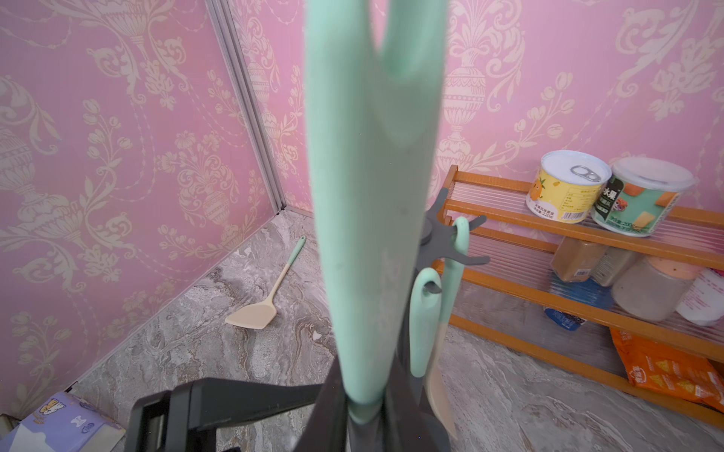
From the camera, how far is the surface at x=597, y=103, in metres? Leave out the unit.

0.395

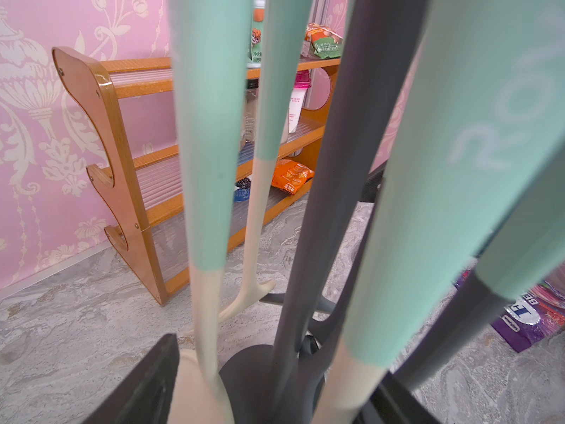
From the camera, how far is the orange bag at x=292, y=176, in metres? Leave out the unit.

0.604

